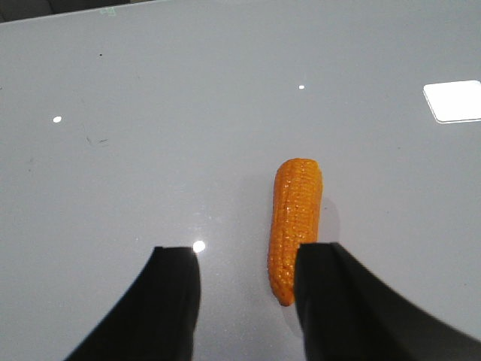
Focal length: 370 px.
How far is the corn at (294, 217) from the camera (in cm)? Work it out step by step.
Physical size ≈ 13.1 cm
Edges: (287, 306), (300, 159)
Size in pixels = sqrt((300 - 287)^2 + (306 - 159)^2) = 148 px
Distance from the camera = focal length * physical size / size in pixels = 370 * 13.1 / 148 = 32.8 cm
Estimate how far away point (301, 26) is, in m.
0.59
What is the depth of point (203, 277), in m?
0.33
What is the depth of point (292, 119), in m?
0.45
